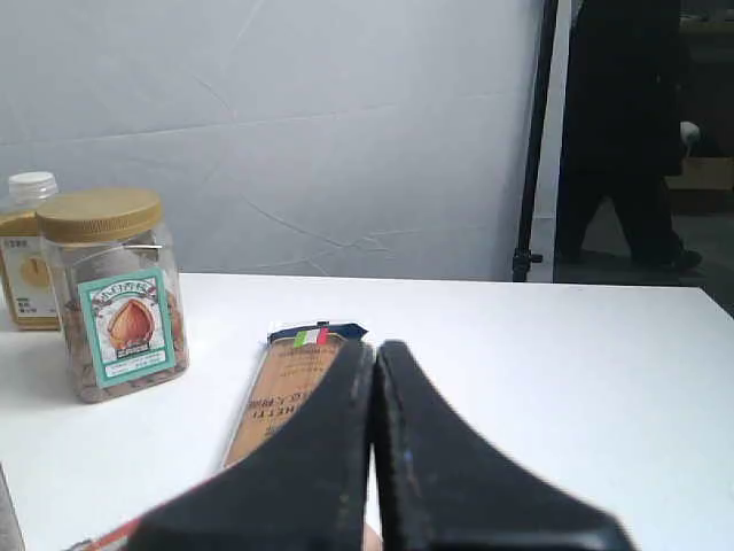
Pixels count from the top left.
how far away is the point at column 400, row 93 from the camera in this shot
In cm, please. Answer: It's about 89.5 centimetres away.
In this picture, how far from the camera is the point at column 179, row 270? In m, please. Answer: Roughly 1.031 metres from the viewpoint.
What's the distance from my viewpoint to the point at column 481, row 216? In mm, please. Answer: Somewhere near 950 millimetres.
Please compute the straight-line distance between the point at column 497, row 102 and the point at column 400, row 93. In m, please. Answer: Somewhere around 0.151 metres.
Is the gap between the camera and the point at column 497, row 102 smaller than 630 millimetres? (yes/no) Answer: No
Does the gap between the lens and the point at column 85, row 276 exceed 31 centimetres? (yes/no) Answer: Yes
